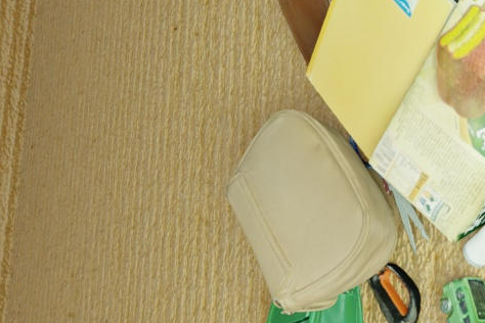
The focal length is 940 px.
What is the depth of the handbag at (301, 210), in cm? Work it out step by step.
Endpoints: (270, 117), (354, 287)
Physical size: about 19.6 cm
Size in pixels = sqrt((354 - 270)^2 + (287 - 117)^2) = 190 px
Depth = focal length * physical size / size in pixels = 940 * 19.6 / 190 = 97.0 cm
